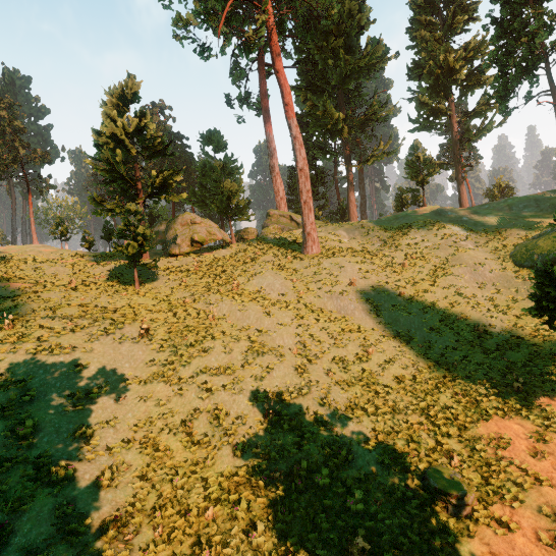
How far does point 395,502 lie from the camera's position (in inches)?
442

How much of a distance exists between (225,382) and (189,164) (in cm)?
5551

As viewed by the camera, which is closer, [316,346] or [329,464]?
[329,464]

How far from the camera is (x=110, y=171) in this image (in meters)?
27.3

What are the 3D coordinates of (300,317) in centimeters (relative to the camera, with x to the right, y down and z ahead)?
(143, 240, 2044)

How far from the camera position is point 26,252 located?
3257cm

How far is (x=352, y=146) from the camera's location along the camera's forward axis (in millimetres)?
64425

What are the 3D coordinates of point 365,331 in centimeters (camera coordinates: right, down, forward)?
(532, 322, 2013)

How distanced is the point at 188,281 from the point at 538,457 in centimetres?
2138

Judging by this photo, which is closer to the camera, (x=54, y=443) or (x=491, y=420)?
(x=54, y=443)

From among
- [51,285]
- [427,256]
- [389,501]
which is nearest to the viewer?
[389,501]

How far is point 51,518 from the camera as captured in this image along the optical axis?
30.2 feet

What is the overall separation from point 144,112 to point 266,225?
20.5 meters

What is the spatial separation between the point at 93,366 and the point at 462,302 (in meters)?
22.8

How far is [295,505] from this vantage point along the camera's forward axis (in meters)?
10.9

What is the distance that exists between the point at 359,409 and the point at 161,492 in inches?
334

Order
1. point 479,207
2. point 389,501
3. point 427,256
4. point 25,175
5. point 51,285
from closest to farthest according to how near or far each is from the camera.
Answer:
1. point 389,501
2. point 51,285
3. point 427,256
4. point 479,207
5. point 25,175

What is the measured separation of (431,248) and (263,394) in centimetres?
2246

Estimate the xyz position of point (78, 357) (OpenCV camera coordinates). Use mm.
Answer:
(-9138, 3639, 15115)

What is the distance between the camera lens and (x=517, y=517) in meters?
10.7

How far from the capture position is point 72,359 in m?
14.9

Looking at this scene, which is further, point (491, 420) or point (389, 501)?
point (491, 420)

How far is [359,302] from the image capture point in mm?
23045
